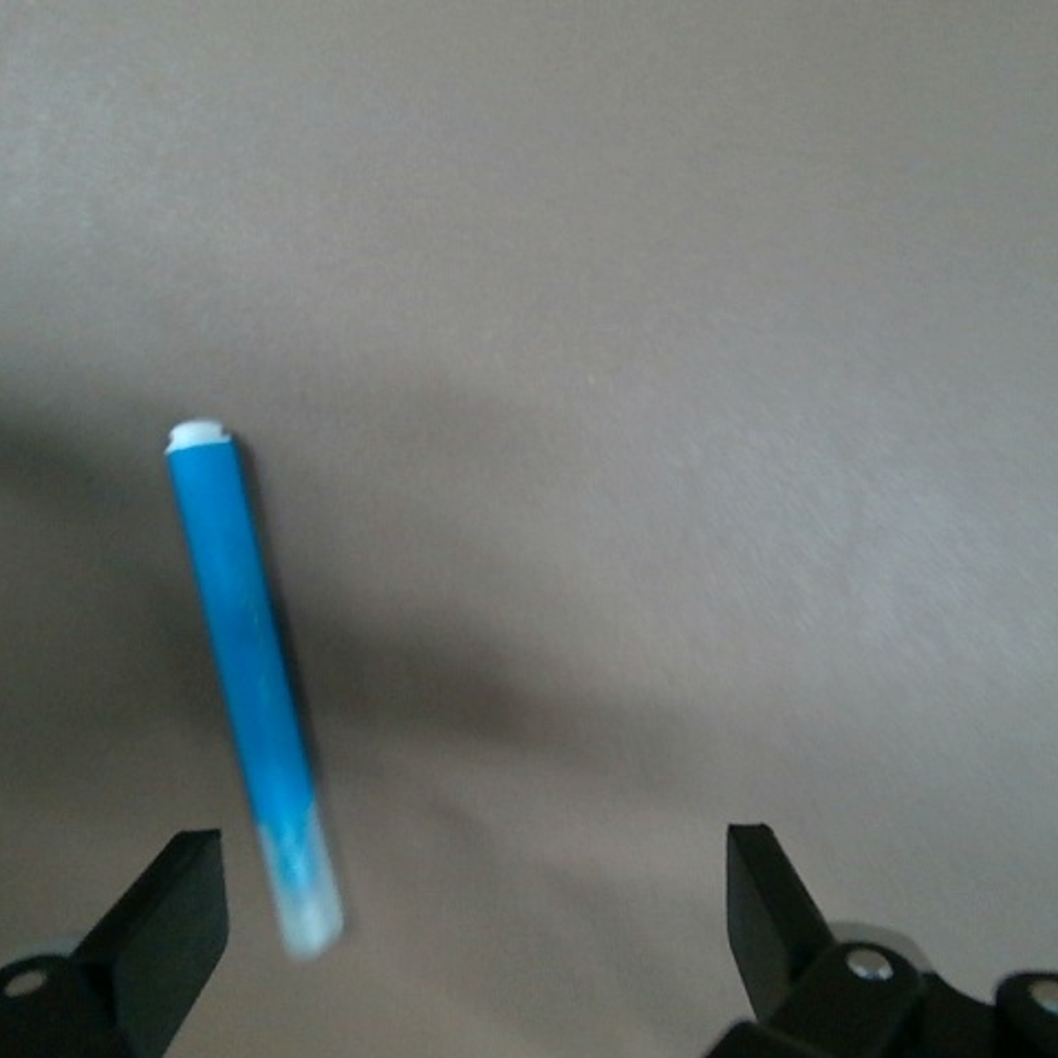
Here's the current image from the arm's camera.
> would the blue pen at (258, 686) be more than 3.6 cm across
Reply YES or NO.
NO
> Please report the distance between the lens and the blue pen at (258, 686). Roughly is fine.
20 cm
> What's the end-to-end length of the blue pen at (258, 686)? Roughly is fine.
13 cm
